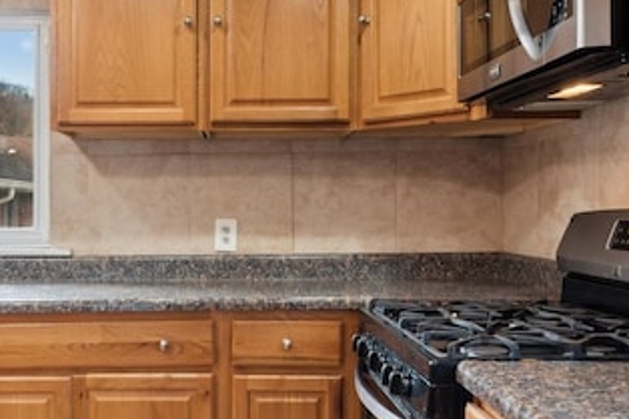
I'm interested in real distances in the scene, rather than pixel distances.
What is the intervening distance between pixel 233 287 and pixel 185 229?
369mm

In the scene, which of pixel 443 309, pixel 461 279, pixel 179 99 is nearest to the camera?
pixel 443 309

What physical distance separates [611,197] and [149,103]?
1375mm

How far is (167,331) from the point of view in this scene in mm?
1999

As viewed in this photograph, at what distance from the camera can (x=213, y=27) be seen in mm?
2230

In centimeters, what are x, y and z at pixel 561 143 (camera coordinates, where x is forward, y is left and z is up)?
(229, -75, 20)

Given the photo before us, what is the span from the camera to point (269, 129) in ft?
7.56

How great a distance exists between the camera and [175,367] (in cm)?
201

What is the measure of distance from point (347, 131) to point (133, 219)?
2.80ft

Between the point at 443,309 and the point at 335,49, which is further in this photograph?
the point at 335,49

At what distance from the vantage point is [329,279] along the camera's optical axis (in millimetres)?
2569

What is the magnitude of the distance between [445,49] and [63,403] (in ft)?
4.99

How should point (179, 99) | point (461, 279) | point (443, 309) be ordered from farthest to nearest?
point (461, 279) > point (179, 99) > point (443, 309)

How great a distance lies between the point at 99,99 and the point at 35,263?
687mm

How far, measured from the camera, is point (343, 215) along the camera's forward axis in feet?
8.62

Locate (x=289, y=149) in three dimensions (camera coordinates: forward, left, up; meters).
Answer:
(2.61, 0.10, 0.22)

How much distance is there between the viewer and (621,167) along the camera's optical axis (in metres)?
1.97

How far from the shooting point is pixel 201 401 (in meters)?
2.01

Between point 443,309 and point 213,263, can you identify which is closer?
point 443,309

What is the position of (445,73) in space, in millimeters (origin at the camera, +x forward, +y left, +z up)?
(2120, -374, 399)

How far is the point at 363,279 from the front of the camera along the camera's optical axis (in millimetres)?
2580

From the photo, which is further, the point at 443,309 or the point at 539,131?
the point at 539,131

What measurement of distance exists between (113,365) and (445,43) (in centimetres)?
136
